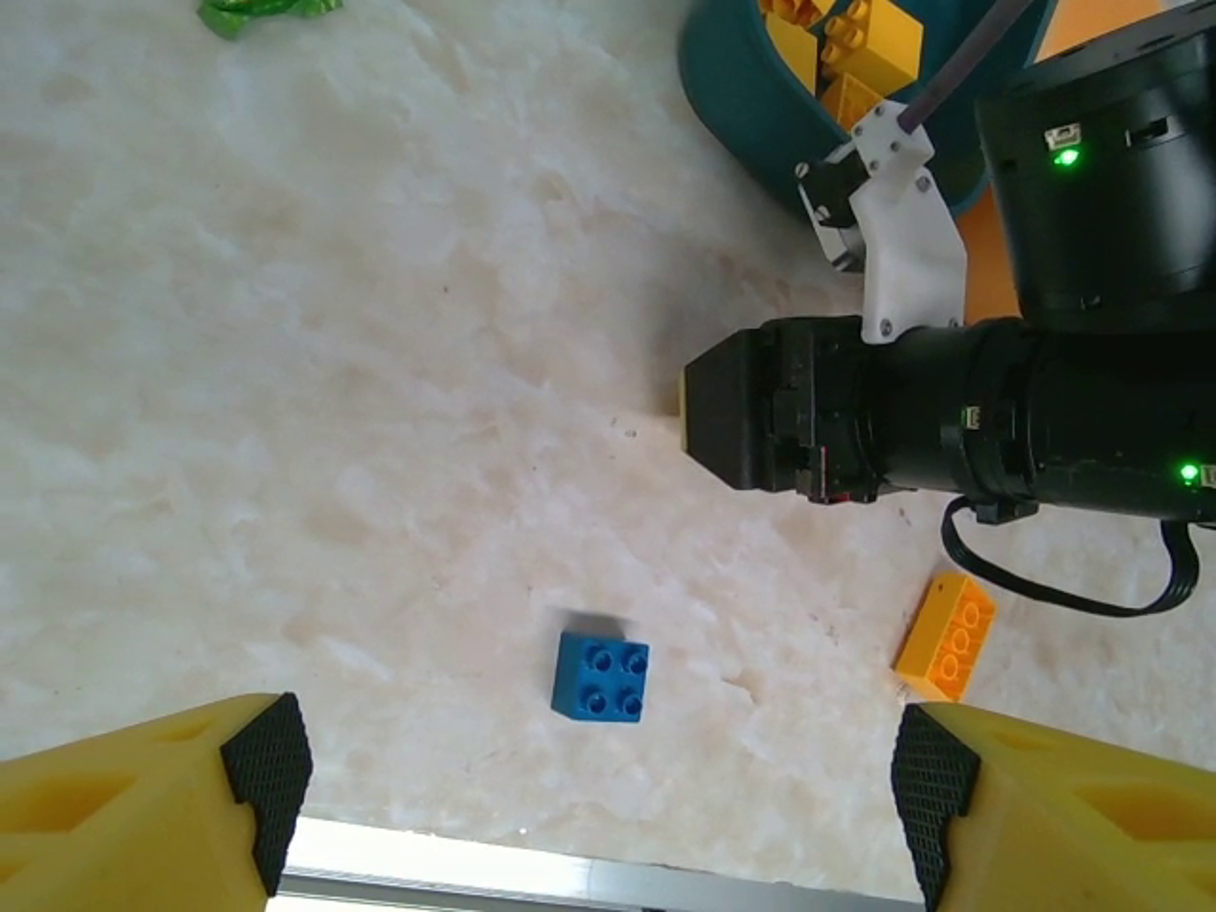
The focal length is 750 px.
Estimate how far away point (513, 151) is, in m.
0.312
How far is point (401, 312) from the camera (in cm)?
28.5
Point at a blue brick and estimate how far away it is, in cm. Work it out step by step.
Pixel: (601, 673)
Opposite edges: (555, 674), (645, 687)
Apparent size = √((645 - 555)² + (687 - 674)²) = 91 px
Physical size ≈ 3.7 cm
Depth = focal length × physical size / apparent size = 750 × 3.7 / 91 = 30.5 cm
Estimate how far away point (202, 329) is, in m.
0.252
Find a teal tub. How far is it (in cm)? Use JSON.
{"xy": [745, 95], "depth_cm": 32.7}
